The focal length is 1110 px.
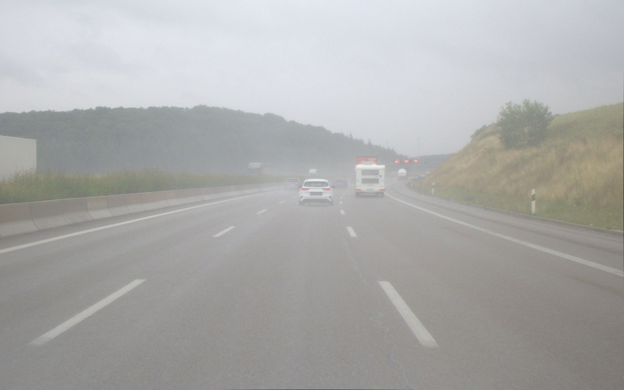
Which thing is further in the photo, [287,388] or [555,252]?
[555,252]

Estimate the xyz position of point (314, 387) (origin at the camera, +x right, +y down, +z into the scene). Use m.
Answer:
(0.03, 1.41, 8.06)

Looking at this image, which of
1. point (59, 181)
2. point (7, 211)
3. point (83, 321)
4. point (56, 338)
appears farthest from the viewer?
point (59, 181)

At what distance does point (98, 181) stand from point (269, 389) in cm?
3305

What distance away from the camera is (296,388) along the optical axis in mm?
7913

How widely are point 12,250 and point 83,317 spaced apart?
1115 centimetres

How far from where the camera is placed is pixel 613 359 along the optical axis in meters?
9.38

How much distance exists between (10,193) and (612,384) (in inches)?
894

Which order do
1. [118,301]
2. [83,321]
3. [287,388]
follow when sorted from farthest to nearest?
1. [118,301]
2. [83,321]
3. [287,388]

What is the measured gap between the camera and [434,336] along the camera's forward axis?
34.9 ft

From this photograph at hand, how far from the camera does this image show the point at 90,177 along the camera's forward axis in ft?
129

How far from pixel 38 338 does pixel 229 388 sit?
3168 mm

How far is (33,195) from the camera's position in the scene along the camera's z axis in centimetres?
2982

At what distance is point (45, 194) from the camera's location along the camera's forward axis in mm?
31007

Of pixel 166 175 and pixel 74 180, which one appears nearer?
pixel 74 180

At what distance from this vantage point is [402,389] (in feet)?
26.1

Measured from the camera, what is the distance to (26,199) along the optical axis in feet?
97.3

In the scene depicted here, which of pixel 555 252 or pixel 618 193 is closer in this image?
pixel 555 252

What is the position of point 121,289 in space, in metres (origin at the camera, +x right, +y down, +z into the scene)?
(-2.53, 1.31, 15.00)

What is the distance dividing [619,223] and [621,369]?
27704 mm

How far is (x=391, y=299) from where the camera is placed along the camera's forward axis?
13857mm

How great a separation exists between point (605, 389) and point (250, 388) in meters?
2.56

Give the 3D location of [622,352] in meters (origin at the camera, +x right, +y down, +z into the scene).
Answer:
(2.74, 1.41, 9.78)
